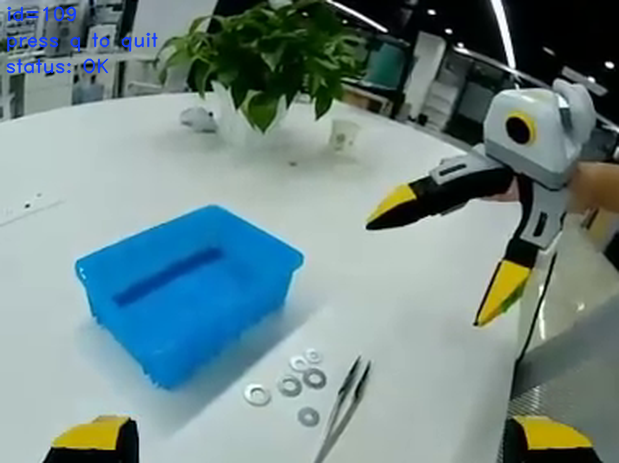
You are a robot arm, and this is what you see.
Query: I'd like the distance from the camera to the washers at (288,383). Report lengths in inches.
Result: 9.7in or so.
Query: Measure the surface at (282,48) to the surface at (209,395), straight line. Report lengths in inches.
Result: 20.2in
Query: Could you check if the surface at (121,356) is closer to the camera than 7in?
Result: no
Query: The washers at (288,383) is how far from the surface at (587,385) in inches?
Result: ~11.0in
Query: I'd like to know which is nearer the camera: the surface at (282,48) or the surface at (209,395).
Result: Going with the surface at (209,395).
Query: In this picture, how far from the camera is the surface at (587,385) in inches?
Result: Roughly 8.7in.
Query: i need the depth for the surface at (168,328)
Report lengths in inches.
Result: That's 10.3in.
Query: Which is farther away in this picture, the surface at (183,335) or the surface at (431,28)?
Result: The surface at (431,28).
